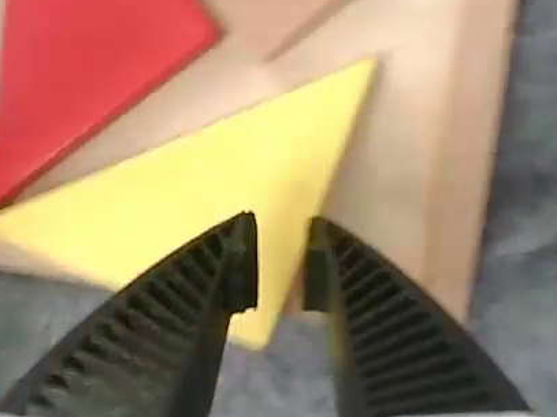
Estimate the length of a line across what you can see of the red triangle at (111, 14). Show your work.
True size ≈ 5.2 cm
Endpoints: (6, 6), (216, 23)
Size in pixels = √((216 - 6)² + (23 - 6)²) = 211 px
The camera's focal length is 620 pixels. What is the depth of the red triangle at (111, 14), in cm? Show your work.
Distance from the camera = focal length · true size / size in pixels = 620 · 5.2 / 211 = 15.3 cm
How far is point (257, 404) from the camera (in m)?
0.157
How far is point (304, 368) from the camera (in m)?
0.155
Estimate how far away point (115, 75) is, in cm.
14.7
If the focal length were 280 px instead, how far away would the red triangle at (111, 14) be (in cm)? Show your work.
Distance from the camera = focal length · true size / size in pixels = 280 · 5.2 / 211 = 6.9 cm
